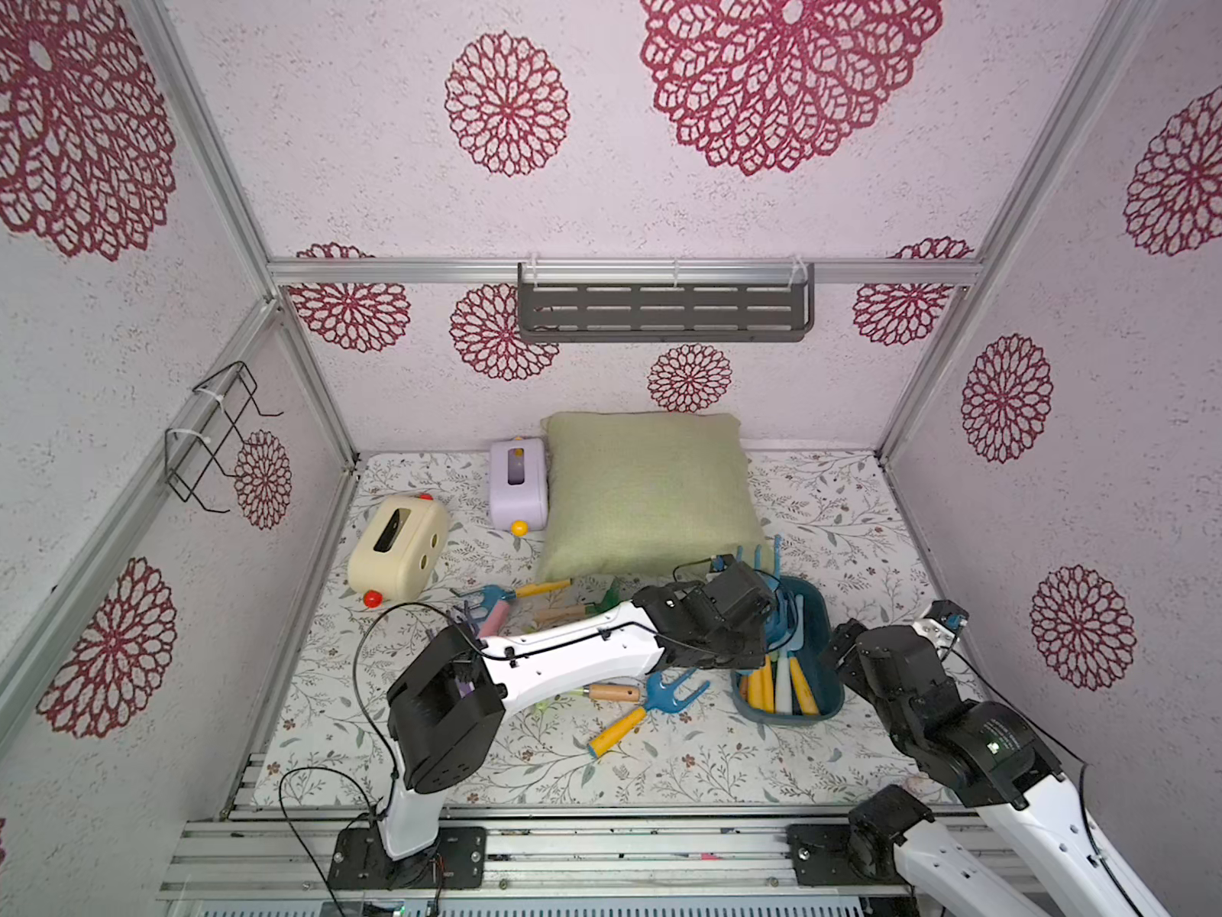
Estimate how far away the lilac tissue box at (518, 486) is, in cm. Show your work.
Endpoints: (489, 486), (547, 486)
Real span ≈ 10.8 cm
Apparent span = 547 - 489 = 58 px
Focal length ≈ 570 px
Depth = focal length * real span / apparent span = 570 * 10.8 / 58 = 106.1 cm
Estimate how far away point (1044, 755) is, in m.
0.48
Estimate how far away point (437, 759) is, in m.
0.46
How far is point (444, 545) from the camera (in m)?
1.08
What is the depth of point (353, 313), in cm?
102.3
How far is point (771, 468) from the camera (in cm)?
122.5
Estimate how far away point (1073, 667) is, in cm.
80.7
